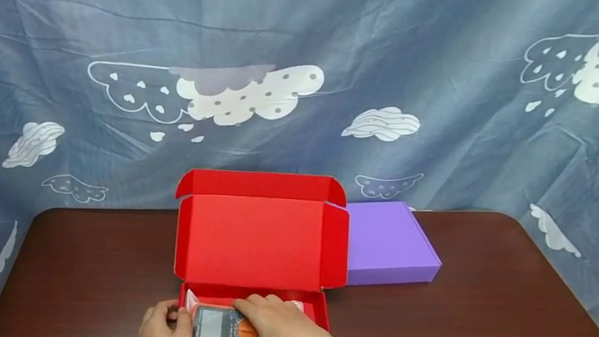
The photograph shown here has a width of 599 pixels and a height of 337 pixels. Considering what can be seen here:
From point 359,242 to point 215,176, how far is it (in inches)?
11.53

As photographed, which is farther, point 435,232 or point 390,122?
point 435,232

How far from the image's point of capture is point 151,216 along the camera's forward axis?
80.2cm

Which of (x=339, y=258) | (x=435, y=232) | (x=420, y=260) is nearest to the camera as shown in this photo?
(x=339, y=258)

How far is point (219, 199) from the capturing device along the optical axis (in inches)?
25.04

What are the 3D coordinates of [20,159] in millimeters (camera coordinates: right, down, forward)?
(-432, -20, 533)

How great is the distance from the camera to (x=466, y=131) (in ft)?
2.49

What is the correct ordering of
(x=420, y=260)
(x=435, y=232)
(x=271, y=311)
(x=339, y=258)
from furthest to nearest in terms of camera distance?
(x=435, y=232) → (x=420, y=260) → (x=339, y=258) → (x=271, y=311)

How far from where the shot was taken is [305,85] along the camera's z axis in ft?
1.88

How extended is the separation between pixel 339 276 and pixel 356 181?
0.25 metres

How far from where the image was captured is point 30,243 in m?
0.66

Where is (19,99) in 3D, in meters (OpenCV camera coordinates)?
(-0.406, -0.118, 0.506)

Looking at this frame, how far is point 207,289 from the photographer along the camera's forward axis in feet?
2.00

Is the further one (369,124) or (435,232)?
(435,232)

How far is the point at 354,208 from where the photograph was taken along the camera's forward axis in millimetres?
773

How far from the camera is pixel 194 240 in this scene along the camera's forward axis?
626mm

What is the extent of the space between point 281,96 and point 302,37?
9.7 cm

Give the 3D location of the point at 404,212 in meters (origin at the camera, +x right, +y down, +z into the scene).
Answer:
(0.193, 0.095, 0.796)

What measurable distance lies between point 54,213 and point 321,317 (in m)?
0.58

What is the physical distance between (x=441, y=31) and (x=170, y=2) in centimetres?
37.6

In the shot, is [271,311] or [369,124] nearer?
[271,311]

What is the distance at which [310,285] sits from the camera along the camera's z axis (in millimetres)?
632

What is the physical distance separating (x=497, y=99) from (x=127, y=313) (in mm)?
714
